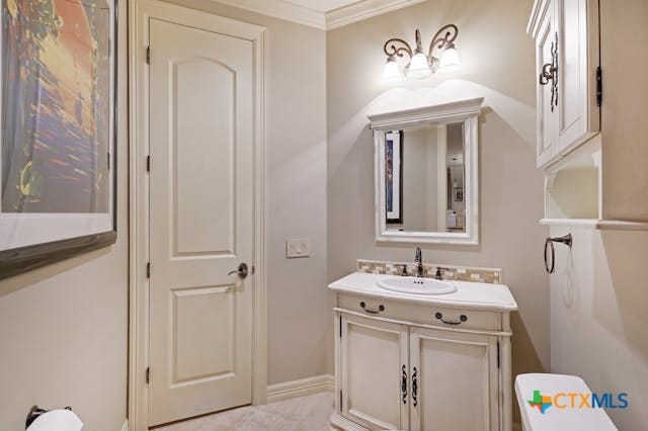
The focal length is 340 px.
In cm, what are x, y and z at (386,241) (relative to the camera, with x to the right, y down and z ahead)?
(44, 18, 237)

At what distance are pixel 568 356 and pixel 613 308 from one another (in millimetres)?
600

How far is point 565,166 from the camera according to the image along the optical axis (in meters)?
1.18

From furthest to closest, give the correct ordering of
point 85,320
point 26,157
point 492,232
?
1. point 492,232
2. point 85,320
3. point 26,157

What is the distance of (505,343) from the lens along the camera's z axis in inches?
61.5

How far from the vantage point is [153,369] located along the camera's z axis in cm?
204

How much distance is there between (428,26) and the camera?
7.29 ft

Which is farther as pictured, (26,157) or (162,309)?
(162,309)

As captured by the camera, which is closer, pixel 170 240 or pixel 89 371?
pixel 89 371

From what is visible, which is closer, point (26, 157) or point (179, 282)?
point (26, 157)

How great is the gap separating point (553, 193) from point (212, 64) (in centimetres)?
207

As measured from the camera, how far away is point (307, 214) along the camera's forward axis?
250 centimetres

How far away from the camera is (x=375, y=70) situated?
2412 mm

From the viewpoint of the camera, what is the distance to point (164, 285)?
2.08 m

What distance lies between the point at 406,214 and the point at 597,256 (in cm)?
117

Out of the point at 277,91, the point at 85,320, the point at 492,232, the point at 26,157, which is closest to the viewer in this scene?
the point at 26,157

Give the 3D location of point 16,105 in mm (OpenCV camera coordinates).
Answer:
(-617, -220, 681)

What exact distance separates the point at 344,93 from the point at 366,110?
226 mm

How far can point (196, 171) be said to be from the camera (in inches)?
85.0

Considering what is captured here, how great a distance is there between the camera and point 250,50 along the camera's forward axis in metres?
2.31

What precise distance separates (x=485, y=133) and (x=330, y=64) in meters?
1.24

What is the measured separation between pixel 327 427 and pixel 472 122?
2.05 meters

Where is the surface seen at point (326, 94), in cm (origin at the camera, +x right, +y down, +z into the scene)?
(2, -92, 258)
